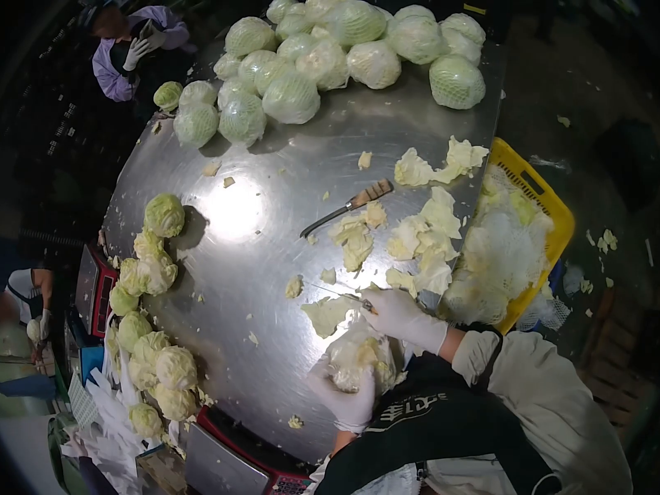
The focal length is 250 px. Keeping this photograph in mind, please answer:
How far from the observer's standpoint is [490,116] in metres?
0.457

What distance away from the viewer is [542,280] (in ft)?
1.826

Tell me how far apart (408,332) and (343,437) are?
0.196 m

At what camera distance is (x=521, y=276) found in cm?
53.5

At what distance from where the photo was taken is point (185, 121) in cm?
53.7

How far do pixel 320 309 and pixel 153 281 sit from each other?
1.351 feet

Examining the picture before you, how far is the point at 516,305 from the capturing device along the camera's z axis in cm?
55.8

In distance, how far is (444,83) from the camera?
394 mm

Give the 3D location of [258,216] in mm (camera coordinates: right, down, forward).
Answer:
(-160, -70, 552)

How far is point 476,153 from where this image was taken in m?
0.450

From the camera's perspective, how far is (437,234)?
0.439 meters

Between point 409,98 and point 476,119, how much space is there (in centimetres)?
17.3

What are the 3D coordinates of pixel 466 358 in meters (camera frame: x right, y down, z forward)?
(0.179, 0.148, 0.278)

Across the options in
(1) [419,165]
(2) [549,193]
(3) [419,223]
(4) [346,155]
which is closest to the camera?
(3) [419,223]

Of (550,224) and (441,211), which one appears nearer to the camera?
(441,211)

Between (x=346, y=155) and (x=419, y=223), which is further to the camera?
(x=346, y=155)

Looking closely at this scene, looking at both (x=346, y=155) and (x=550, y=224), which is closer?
(x=346, y=155)

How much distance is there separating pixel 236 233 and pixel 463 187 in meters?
0.502

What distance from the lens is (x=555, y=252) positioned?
559mm

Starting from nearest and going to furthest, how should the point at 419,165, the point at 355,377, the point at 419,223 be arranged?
the point at 355,377
the point at 419,223
the point at 419,165

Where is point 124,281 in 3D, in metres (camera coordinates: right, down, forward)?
(-0.553, 0.085, 0.508)

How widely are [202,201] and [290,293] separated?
35.7 centimetres

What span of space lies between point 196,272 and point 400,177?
20.56 inches
